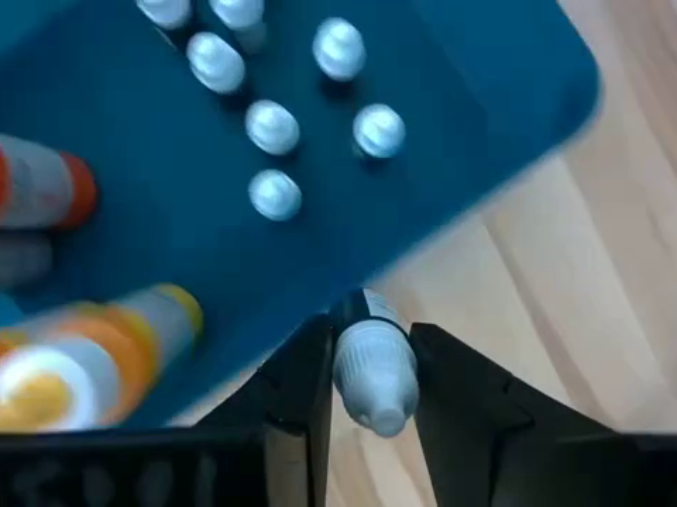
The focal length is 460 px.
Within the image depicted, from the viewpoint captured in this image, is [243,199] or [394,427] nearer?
[394,427]

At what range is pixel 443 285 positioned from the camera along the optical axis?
217 mm

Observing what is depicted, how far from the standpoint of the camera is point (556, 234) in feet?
0.71

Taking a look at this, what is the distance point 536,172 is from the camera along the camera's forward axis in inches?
8.43

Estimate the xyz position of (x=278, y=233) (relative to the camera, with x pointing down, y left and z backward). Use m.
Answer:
(-0.009, 0.028, -0.213)

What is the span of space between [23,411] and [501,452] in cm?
11.4

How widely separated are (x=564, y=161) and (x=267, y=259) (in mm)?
147

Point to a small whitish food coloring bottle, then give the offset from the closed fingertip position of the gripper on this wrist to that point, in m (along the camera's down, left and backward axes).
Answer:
(371,379), offset (0.003, 0.003, 0.024)

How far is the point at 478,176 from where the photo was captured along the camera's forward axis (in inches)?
8.37

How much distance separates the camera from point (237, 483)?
36 millimetres

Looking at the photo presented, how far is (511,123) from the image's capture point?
0.660 ft

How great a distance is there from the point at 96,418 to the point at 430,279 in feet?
0.48

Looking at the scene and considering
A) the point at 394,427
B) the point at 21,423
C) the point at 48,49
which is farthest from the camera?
the point at 48,49

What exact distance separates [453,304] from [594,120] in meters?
0.11

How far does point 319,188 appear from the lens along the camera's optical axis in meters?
0.21

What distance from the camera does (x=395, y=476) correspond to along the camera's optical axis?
22.2cm

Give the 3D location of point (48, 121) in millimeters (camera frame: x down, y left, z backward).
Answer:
(-60, 133, -207)

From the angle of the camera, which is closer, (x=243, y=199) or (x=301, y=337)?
(x=301, y=337)
